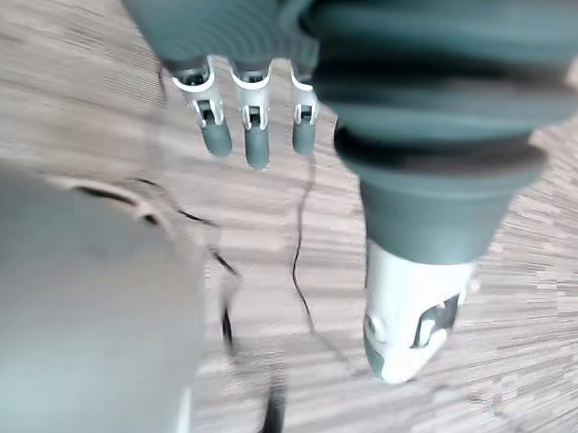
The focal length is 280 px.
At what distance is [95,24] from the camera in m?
0.49

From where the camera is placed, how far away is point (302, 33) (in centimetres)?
5.8

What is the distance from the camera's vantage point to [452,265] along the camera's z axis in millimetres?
61

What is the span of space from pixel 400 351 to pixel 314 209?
0.60 m

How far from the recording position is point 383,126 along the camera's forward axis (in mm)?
56

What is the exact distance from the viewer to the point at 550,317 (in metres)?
1.18

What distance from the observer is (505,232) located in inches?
42.06

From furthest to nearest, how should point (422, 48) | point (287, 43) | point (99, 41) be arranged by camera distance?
point (99, 41) > point (287, 43) > point (422, 48)

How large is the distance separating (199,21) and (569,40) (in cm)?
7.4

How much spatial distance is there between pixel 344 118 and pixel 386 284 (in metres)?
0.04

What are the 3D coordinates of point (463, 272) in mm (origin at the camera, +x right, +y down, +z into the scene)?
(39, 13, 64)

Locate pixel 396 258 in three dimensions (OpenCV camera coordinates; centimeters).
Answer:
(2.5, 1.0, 6.7)

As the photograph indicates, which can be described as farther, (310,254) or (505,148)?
(310,254)

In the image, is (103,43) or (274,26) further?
(103,43)

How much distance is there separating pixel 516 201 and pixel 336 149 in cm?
139.7

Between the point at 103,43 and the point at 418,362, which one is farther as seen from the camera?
the point at 103,43

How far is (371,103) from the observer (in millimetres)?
53

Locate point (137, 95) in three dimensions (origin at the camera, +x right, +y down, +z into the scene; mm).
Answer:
(-261, -208, 501)

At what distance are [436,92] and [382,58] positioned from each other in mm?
11

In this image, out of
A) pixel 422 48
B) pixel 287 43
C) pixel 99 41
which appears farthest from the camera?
pixel 99 41

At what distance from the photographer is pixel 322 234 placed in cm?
67.9

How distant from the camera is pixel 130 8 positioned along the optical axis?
71 mm

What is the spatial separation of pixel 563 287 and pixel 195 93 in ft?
5.79
